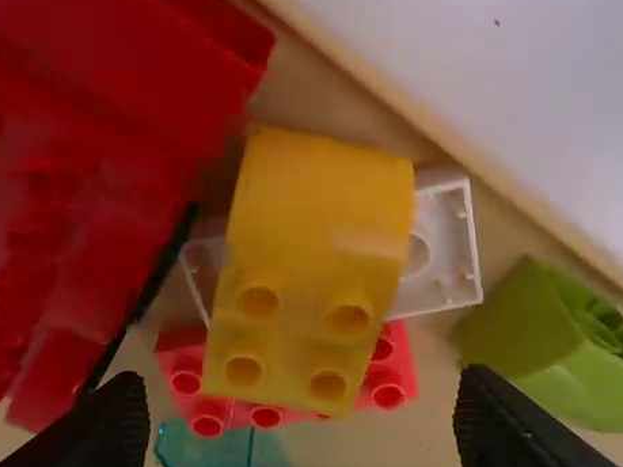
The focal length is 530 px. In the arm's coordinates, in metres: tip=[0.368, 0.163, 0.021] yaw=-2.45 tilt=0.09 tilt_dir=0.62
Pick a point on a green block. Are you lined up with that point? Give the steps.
Green block: at (550, 335)
Going straight down, the gripper lands at: (306, 367)
Gap right in the picture: about 0.050 m
Gap up in the picture: about 0.000 m
Picture right, in the arm's axes = (cos(yaw), sin(yaw)) = (cos(-2.45), sin(-2.45)) = (-0.770, -0.638)
Picture up, in the arm's axes = (-sin(yaw), cos(yaw)) = (0.638, -0.770)
Move = gap right * picture right + gap up * picture up = 0.050 * (-0.770, -0.638) + 0.000 * (0.638, -0.770) = (-0.039, -0.032) m
New position = tip + move = (0.368, 0.163) + (-0.039, -0.032) = (0.329, 0.131) m
Length of the move = sqrt((-0.039)^2 + (-0.032)^2) = 0.050 m
Lined up (within 0.02 m)? 0.050 >= 0.02, so no
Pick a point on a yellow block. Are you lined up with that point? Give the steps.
Yellow block: at (318, 235)
Going straight down, the gripper lands at: (306, 367)
Gap right in the picture: about 0.002 m
Gap up in the picture: about 0.029 m
Picture right, in the arm's axes = (cos(yaw), sin(yaw)) = (cos(-2.45), sin(-2.45)) = (-0.770, -0.638)
Picture up, in the arm's axes = (-sin(yaw), cos(yaw)) = (0.638, -0.770)
Move = gap right * picture right + gap up * picture up = 0.002 * (-0.770, -0.638) + 0.029 * (0.638, -0.770) = (0.017, -0.024) m
New position = tip + move = (0.368, 0.163) + (0.017, -0.024) = (0.385, 0.139) m
Length of the move = sqrt(0.017^2 + (-0.024)^2) = 0.029 m
Lined up (within 0.02 m)? 0.029 >= 0.02, so no
